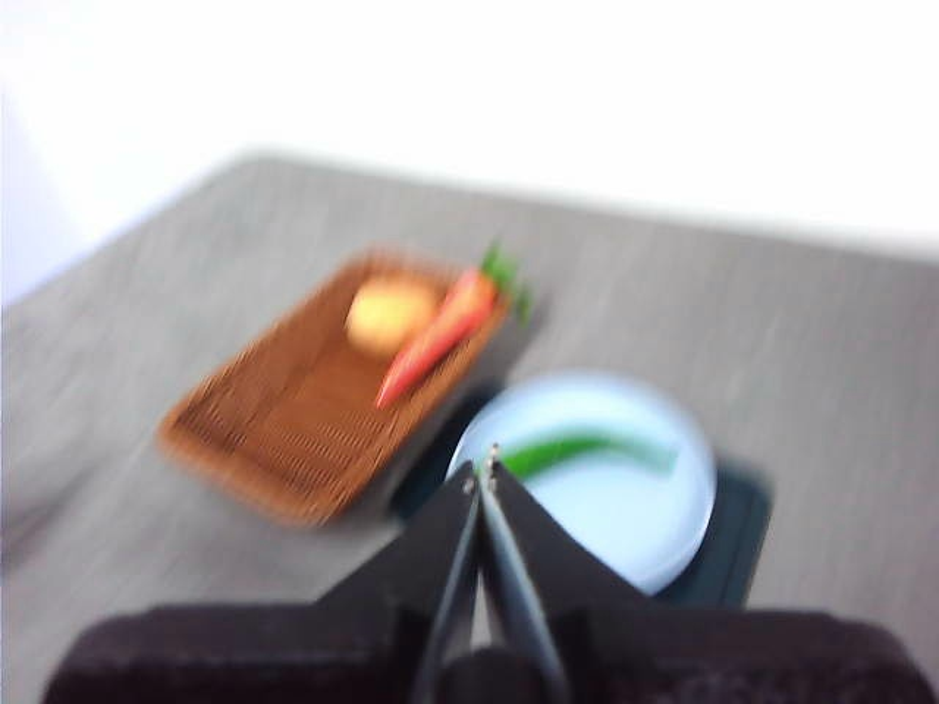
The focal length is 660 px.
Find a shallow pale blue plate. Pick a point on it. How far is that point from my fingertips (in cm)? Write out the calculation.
Where the fingertips would meet: pixel (486, 508), depth ≈ 12.3 cm
Shallow pale blue plate: pixel (640, 517), depth ≈ 48.8 cm
Ahead = object depth - fingertip depth = 48.8 - 12.3 = 36.5 cm
Right of the fingertips ≈ 11.6 cm
Down from the fingertips ≈ 9.4 cm
Total distance = √(ahead² + right² + down²) = √(36.5² + 11.6² + 9.4²) = 39.4 cm
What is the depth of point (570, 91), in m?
0.742
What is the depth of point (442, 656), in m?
0.085
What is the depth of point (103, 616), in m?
0.487
